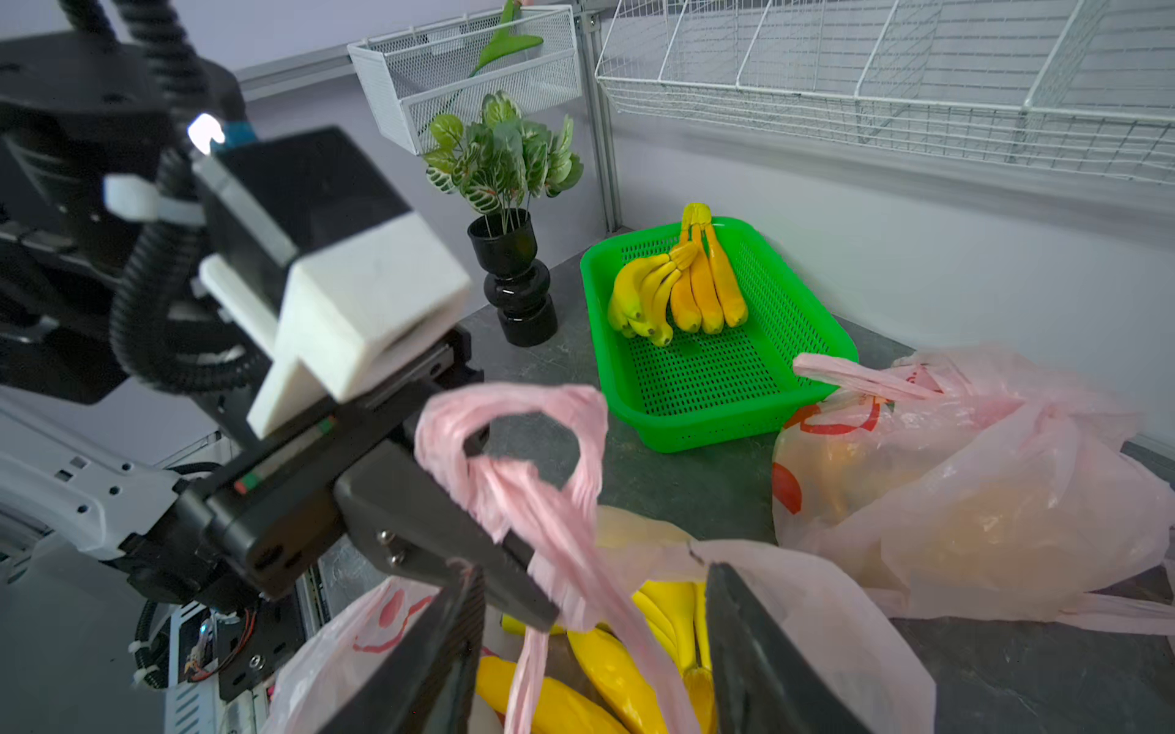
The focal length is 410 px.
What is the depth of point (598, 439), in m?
0.111
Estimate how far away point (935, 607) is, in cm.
28.3
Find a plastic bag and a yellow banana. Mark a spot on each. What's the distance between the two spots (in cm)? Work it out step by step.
Plastic bag: at (956, 480), depth ≈ 26.5 cm
Yellow banana: at (732, 299), depth ≈ 57.4 cm
Gap across the image ≈ 15.4 cm
Depth gap = 57.4 - 26.5 = 30.9 cm
Distance = √(gap across the image² + depth gap²) = √(15.4² + 30.9²) = 34.5 cm
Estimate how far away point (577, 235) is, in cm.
88.4
